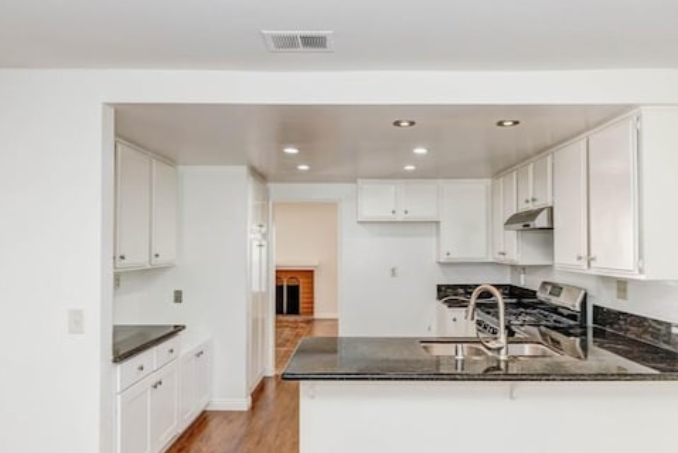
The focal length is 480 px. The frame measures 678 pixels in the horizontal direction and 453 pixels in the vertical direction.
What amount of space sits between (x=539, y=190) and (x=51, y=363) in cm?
334

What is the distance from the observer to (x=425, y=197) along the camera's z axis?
5138mm

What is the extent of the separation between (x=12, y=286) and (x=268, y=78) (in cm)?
165

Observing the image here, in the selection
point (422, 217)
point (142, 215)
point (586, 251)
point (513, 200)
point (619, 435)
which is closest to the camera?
point (619, 435)

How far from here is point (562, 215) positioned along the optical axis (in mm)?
3196

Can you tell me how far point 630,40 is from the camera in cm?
205

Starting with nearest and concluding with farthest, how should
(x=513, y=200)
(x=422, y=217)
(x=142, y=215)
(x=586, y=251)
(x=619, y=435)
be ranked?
(x=619, y=435) < (x=586, y=251) < (x=142, y=215) < (x=513, y=200) < (x=422, y=217)

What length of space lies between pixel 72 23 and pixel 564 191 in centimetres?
289

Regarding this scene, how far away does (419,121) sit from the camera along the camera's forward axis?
2758 millimetres

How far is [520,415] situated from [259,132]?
222 centimetres

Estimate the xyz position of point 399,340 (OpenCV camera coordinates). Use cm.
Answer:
(37, 70, 290)

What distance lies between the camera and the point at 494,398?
7.78 ft

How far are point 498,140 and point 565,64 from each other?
1.02 metres

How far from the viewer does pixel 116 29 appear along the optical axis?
1984 mm

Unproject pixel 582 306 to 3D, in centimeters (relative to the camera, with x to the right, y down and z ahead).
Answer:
(180, 59, 349)

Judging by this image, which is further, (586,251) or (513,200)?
(513,200)

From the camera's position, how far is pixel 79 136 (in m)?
2.45

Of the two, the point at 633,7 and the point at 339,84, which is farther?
the point at 339,84

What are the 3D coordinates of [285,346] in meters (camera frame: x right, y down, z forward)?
(-0.81, 1.81, 7.16)

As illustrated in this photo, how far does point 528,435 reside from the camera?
2.35 m

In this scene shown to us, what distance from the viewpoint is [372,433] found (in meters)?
2.37

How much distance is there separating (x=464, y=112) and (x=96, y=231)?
2.00 meters

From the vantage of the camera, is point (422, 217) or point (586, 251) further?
point (422, 217)
